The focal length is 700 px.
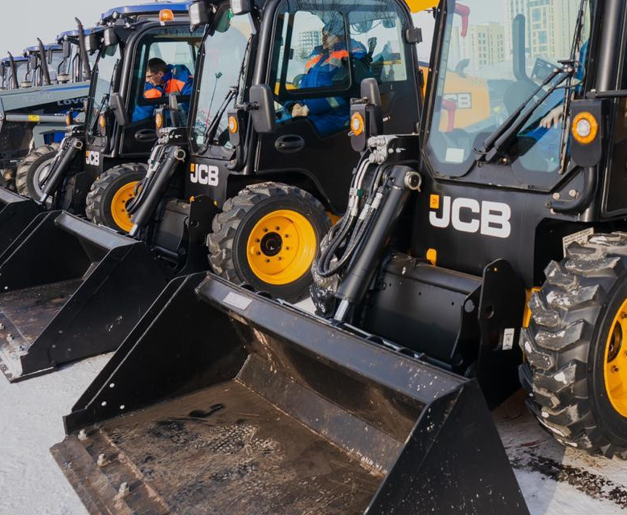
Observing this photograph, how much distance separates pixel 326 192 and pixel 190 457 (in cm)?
326

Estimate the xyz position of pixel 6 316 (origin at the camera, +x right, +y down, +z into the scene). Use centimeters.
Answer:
(-219, 41, 508)

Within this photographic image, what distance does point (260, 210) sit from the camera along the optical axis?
16.8ft

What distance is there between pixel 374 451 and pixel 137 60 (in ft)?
20.0

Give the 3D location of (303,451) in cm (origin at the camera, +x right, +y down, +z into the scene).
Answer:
(-4, 79, 292)

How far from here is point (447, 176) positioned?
11.0 ft

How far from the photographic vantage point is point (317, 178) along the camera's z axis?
18.8 feet

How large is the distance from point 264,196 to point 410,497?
3.30 m

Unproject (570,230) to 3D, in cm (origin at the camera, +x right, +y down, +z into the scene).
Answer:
(116, -12, 312)

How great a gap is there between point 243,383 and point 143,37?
5.40m

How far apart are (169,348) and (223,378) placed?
13.0 inches

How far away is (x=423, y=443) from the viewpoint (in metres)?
2.14

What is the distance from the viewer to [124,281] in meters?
4.40

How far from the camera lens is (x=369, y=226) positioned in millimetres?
3401

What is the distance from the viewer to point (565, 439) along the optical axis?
276 centimetres

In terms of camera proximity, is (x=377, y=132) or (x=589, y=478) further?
(x=377, y=132)

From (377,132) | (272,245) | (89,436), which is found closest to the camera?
(89,436)

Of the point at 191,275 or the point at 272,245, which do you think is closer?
the point at 191,275

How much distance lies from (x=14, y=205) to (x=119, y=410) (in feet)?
12.1

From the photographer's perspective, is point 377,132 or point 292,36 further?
point 292,36

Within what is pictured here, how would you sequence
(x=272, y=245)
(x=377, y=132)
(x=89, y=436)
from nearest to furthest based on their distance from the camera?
(x=89, y=436) → (x=377, y=132) → (x=272, y=245)

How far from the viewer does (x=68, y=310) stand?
14.3ft

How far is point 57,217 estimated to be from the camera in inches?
216
